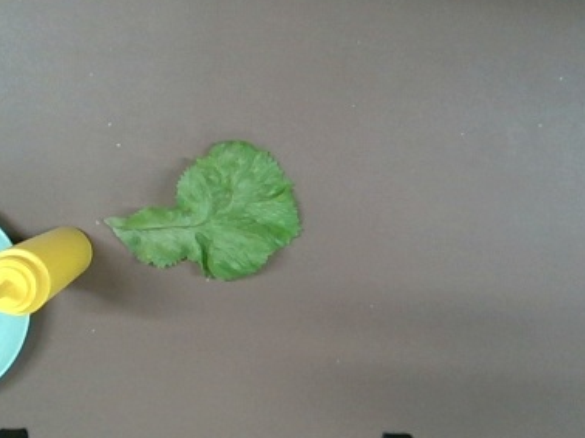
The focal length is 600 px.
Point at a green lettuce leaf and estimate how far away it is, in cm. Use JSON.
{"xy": [234, 214], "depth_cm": 54.3}
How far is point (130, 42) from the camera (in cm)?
53.6
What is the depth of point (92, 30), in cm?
53.4
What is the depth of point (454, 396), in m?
0.576
